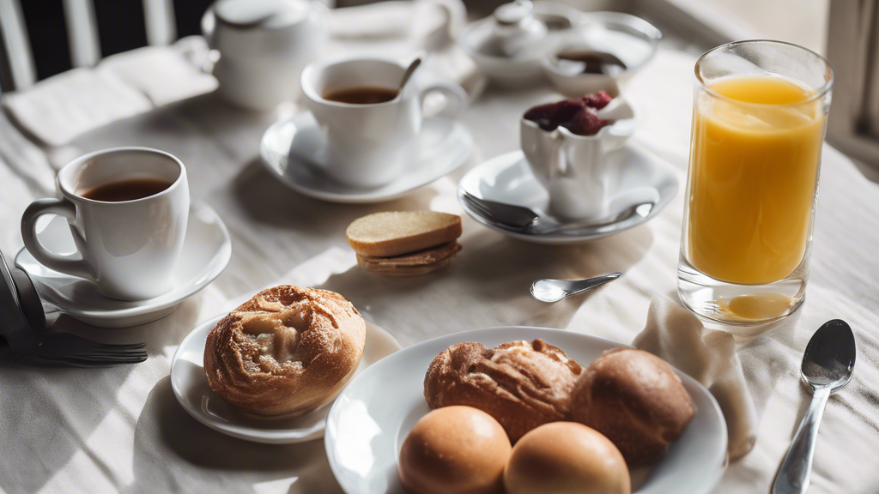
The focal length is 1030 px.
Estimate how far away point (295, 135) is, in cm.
74.0
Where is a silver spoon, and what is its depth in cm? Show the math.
Pixel: (822, 382)
Opposite edges: (788, 493), (840, 321)
Apparent size = √((840 - 788)² + (493 - 321)²) = 180 px
Actual size ≈ 9.0 cm
Distance from the camera = focal length · actual size / apparent size = 1030 · 9.0 / 180 = 51.5 cm
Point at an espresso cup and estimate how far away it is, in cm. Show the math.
Pixel: (118, 226)
Opposite edges: (27, 246), (188, 204)
Apparent size = √((188 - 27)² + (246 - 204)²) = 166 px
Actual size ≈ 9.1 cm
Distance from the camera = focal length · actual size / apparent size = 1030 · 9.1 / 166 = 56.5 cm
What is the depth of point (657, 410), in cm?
44.6
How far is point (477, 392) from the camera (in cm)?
46.6
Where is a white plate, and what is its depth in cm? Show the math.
Pixel: (239, 423)
Opposite edges: (174, 394), (399, 349)
Apparent size = √((399 - 174)² + (394 - 349)²) = 229 px
Actual size ≈ 11.2 cm
Distance from the camera = focal length · actual size / apparent size = 1030 · 11.2 / 229 = 50.4 cm
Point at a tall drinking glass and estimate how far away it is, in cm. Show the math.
Pixel: (752, 180)
Opposite edges: (733, 330), (767, 40)
Apparent size = √((767 - 733)² + (330 - 40)²) = 292 px
Actual size ≈ 14.9 cm
Distance from the camera = focal length · actual size / apparent size = 1030 · 14.9 / 292 = 52.6 cm
